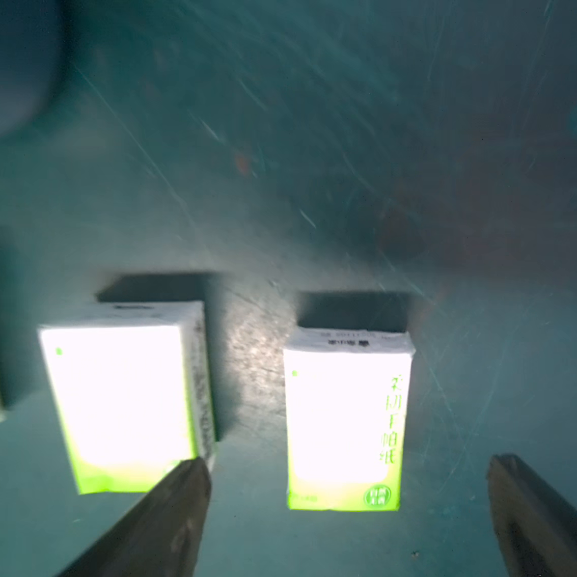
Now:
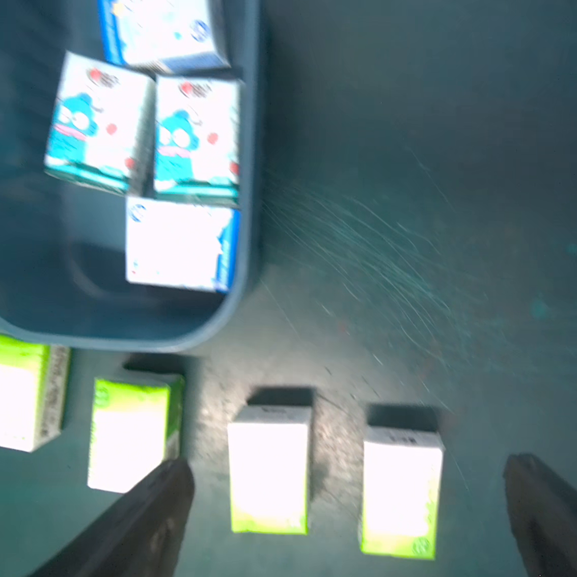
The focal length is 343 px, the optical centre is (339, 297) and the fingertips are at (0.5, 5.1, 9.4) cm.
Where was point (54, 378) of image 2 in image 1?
out of view
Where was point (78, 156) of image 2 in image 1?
out of view
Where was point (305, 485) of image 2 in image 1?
[192, 419]
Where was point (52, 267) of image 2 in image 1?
out of view
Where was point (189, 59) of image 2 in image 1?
out of view
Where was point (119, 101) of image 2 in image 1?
out of view
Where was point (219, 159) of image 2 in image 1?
out of view
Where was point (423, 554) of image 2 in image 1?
[381, 505]
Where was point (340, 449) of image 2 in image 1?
[257, 364]
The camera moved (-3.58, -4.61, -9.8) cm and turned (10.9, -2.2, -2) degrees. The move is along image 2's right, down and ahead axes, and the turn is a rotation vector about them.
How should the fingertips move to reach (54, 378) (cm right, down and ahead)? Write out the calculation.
Match in image 1: out of view, so can't triangulate
Depth ≈ 24.9 cm
Right of the camera ≈ -20.7 cm
Down from the camera ≈ 5.5 cm
From the fingertips = (right, down, depth) - fingertips = (-20.7, 5.5, 24.9) - (0.5, 5.1, 9.4) = (-21.2, 0.4, 15.5) cm
Between the fingers? no
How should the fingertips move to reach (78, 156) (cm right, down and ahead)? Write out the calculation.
Match in image 1: out of view, so can't triangulate
Depth ≈ 21.8 cm
Right of the camera ≈ -16.7 cm
Down from the camera ≈ -8.4 cm
From the fingertips = (right, down, depth) - fingertips = (-16.7, -8.4, 21.8) - (0.5, 5.1, 9.4) = (-17.2, -13.5, 12.4) cm
Between the fingers? no
